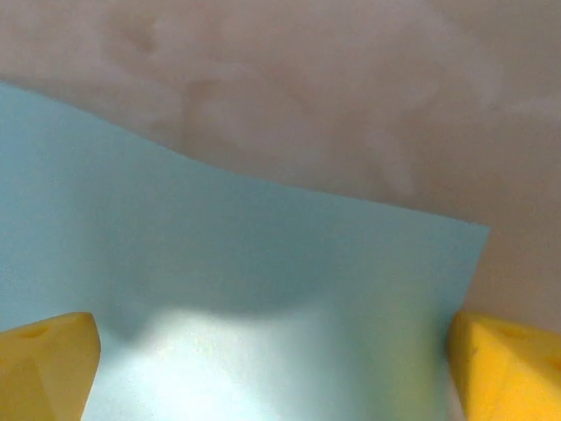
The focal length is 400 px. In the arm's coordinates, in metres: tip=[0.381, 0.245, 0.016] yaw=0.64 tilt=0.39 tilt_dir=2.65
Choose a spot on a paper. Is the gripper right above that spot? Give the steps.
Paper: pixel (250, 270)
Where the gripper would land: (276, 321)
Gap right in the picture ≈ -0.008 m
Gap up in the picture ≈ 0.013 m
Picture right, in the arm's axes = (cos(yaw), sin(yaw)) = (cos(0.64), sin(0.64)) = (0.802, 0.597)
Picture up, in the arm's axes = (-sin(yaw), cos(yaw)) = (-0.597, 0.802)
Move = gap right × picture right + gap up × picture up = -0.008 × (0.802, 0.597) + 0.013 × (-0.597, 0.802) = (-0.014, 0.006) m
New position = tip + move = (0.381, 0.245) + (-0.014, 0.006) = (0.367, 0.251) m
Length of the move = √((-0.014)² + 0.006²) = 0.015 m
Lined up (within 0.02 m)? 0.015 < 0.02, so yes
